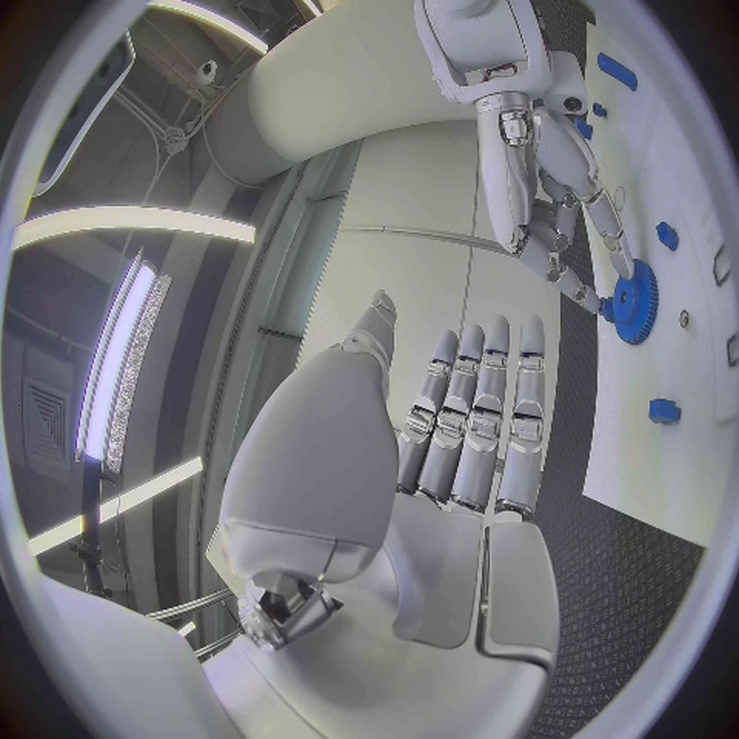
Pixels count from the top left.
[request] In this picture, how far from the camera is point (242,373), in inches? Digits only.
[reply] 65.0
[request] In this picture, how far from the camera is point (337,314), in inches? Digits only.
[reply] 46.2
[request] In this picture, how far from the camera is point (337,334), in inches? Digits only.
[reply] 45.4
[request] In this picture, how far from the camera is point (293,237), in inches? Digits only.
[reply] 71.8
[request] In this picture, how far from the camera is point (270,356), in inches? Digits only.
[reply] 67.6
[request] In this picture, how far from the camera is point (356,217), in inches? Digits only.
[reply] 48.2
